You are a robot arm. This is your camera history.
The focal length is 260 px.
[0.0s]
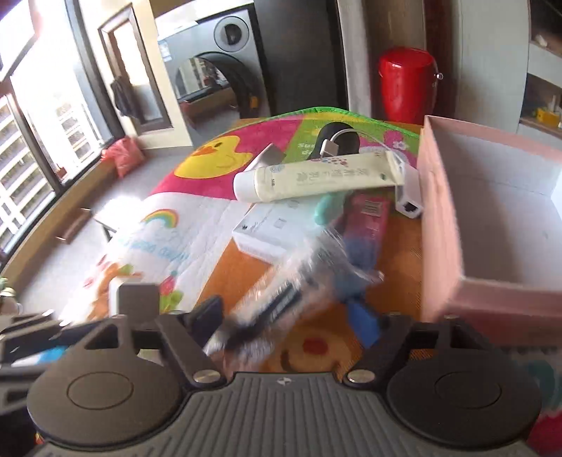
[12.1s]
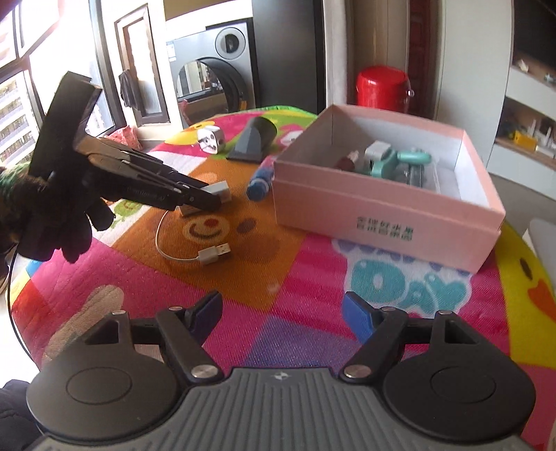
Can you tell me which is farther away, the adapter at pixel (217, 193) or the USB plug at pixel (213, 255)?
adapter

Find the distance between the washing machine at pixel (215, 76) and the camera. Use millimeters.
1067

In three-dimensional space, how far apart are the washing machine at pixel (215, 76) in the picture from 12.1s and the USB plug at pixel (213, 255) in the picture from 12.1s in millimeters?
1196

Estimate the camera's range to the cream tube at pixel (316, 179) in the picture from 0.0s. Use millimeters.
192

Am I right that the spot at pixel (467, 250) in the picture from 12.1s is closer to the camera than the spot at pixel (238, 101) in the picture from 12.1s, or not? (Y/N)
Y

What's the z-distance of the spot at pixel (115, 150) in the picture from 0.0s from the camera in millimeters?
1626

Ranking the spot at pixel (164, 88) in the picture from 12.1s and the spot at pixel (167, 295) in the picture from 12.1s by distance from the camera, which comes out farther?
spot at pixel (164, 88) in the picture from 12.1s

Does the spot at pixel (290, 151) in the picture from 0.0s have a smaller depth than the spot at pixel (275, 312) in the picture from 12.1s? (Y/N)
N

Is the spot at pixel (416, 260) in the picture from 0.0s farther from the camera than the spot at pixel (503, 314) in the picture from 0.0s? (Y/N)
Y

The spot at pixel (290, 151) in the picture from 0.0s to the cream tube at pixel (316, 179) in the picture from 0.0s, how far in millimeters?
153

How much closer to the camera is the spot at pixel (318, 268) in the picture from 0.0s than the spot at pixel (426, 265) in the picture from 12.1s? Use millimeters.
52

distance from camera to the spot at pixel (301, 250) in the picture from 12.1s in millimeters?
227

